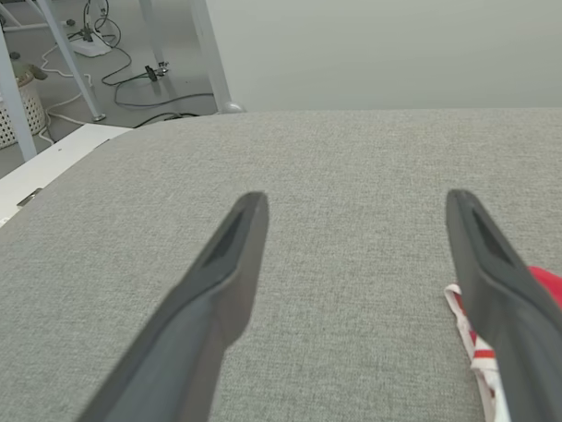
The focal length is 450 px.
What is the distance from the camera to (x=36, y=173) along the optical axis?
83.3 cm

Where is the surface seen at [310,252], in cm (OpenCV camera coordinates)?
(1.8, 2.4, 27.2)

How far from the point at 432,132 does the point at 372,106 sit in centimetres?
31.6

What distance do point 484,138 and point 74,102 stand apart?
57.81 inches

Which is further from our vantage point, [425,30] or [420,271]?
[425,30]

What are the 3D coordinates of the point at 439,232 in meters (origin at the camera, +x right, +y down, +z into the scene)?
(0.095, 0.013, 0.261)

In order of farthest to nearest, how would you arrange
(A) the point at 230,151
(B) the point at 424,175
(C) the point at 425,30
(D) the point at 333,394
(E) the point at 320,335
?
(C) the point at 425,30 > (A) the point at 230,151 > (B) the point at 424,175 > (E) the point at 320,335 > (D) the point at 333,394

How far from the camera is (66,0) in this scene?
8.086ft

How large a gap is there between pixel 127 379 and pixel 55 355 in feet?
0.73

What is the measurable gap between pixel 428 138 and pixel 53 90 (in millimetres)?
1597

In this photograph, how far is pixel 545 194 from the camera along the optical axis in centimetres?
26.7

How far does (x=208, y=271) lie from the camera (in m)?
0.08

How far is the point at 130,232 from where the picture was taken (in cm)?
32.9

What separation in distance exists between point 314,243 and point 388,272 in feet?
0.17

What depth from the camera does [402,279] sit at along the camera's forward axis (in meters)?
0.24

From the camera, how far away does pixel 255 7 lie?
62.0 centimetres

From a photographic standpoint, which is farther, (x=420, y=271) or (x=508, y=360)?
(x=420, y=271)

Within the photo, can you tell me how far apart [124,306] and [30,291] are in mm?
74

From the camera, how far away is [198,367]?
0.07 m

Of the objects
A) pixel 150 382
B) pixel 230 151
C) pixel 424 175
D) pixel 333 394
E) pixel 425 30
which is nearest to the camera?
pixel 150 382

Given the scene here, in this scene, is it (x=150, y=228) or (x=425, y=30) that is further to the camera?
(x=425, y=30)

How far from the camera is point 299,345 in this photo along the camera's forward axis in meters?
0.23

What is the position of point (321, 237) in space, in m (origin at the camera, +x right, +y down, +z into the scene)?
(0.026, 0.016, 0.280)
